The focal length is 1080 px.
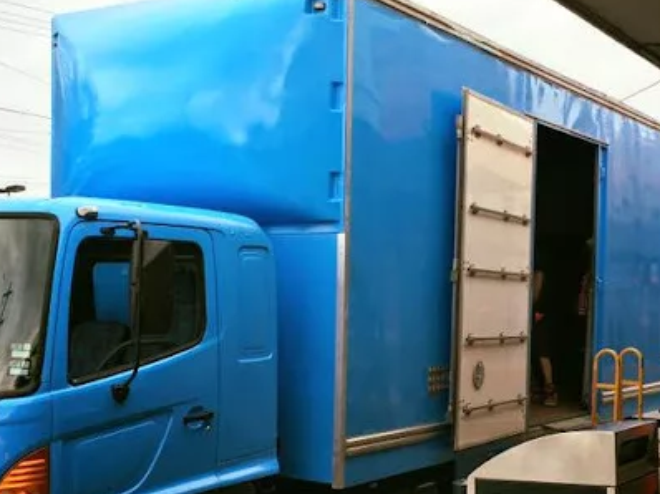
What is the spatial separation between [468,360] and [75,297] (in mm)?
3138

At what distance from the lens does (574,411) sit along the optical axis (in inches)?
385

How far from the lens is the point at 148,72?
712 cm

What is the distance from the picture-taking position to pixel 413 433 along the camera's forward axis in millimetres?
7054

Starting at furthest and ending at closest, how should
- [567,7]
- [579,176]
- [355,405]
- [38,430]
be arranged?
1. [579,176]
2. [567,7]
3. [355,405]
4. [38,430]

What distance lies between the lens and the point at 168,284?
18.3 ft

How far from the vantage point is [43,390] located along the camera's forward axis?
5.08 meters

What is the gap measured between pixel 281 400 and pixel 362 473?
0.68 metres

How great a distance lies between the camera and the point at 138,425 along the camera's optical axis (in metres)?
5.51

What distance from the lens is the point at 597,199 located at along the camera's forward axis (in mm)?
9634

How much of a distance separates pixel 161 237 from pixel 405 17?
2302mm

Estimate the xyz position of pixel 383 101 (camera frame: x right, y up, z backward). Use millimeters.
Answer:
(338, 895, -6784)

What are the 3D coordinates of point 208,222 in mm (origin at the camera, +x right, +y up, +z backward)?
(-675, 129, -6101)

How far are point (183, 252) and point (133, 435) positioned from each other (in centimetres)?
104

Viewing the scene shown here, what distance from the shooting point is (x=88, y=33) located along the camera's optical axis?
7.48 m

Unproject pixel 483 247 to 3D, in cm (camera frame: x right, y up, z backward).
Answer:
(110, -1, -770)

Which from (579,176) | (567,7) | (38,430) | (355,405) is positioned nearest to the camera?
(38,430)

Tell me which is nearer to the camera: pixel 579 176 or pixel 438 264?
pixel 438 264

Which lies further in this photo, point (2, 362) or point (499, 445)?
point (499, 445)

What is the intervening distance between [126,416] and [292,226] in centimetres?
171

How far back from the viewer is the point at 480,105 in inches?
300

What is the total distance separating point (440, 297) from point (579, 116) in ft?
8.95

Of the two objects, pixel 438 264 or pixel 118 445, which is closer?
pixel 118 445
